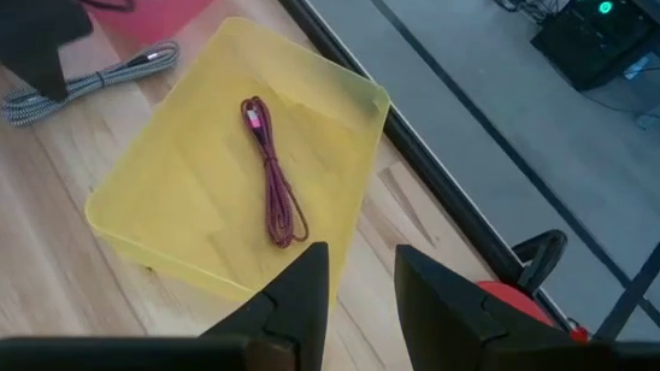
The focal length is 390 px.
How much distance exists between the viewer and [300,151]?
1.399 ft

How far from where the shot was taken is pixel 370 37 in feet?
6.55

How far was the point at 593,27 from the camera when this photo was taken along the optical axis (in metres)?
2.30

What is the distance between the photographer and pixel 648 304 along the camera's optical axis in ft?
5.53

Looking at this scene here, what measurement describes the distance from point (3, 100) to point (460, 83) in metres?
2.01

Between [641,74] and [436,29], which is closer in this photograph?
[436,29]

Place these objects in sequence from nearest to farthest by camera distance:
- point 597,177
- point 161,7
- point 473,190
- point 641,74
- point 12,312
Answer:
point 12,312 < point 161,7 < point 473,190 < point 597,177 < point 641,74

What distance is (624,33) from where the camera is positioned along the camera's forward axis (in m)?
2.20

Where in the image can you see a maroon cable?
(273, 171)

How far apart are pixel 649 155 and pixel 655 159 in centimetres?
4.1

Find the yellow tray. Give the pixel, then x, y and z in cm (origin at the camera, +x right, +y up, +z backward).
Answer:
(241, 165), at (-8.8, 2.0, -39.1)

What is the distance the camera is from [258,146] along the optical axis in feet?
1.33

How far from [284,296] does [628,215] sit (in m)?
2.40

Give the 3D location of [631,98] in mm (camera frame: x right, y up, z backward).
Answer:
(1915, 554, -2507)

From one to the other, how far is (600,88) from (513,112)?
847 millimetres

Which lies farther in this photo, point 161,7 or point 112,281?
point 161,7

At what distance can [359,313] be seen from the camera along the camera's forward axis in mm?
359

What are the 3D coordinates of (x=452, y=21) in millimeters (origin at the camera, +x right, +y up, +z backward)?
(719, 966, -2333)

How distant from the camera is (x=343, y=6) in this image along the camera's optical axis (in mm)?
2049
